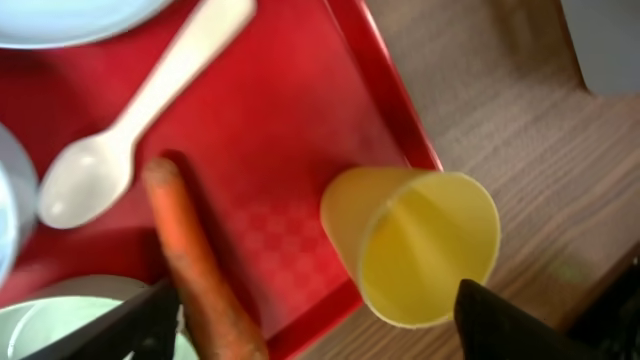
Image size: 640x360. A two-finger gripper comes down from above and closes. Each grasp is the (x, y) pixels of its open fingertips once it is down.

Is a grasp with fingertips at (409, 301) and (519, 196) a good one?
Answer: No

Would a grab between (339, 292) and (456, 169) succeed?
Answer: Yes

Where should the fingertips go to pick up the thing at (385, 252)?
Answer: [[355, 307], [443, 158]]

